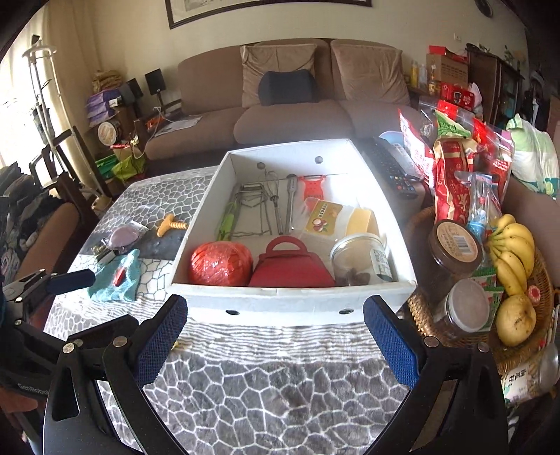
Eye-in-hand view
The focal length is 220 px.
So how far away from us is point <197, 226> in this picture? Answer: roughly 339 millimeters
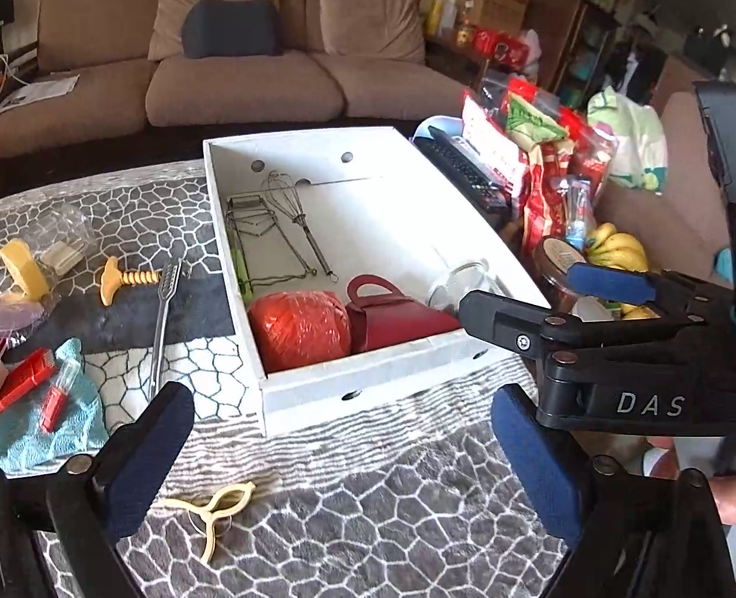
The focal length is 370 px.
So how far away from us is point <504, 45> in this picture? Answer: roughly 1636 millimeters
